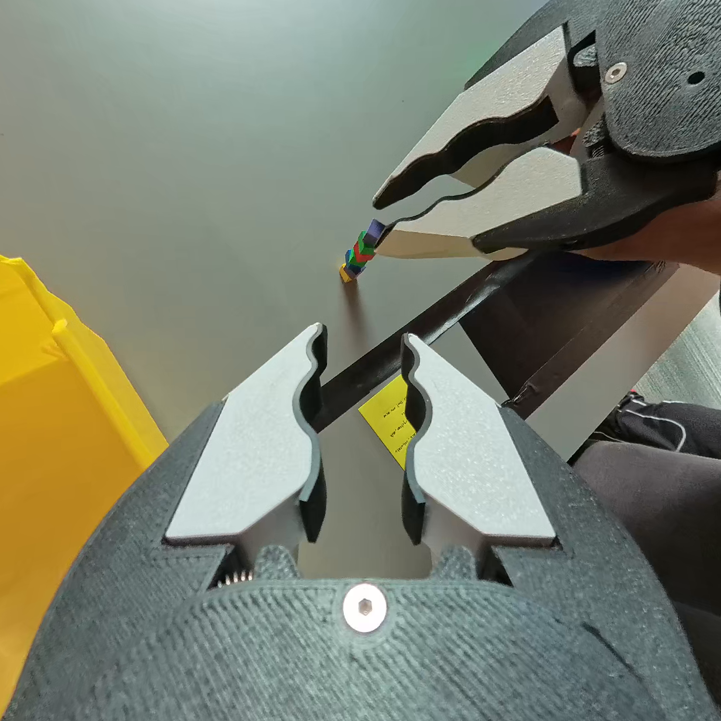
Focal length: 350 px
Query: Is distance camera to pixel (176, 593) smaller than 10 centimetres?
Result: yes
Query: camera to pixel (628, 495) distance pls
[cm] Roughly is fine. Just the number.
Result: 25
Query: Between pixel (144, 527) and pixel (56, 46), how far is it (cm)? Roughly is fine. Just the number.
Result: 32
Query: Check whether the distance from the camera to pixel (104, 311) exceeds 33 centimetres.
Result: no
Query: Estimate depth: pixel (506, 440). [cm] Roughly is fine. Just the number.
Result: 8
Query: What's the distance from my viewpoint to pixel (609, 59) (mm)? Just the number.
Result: 115
